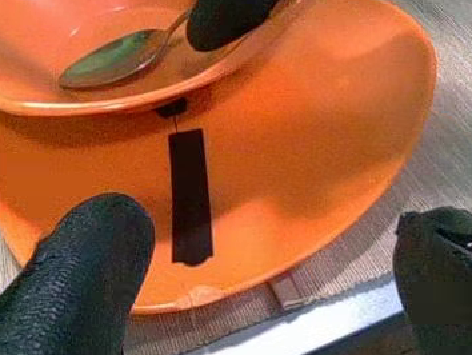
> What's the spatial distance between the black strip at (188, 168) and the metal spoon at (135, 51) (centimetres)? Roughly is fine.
approximately 8 centimetres
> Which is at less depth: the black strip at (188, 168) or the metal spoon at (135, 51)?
the black strip
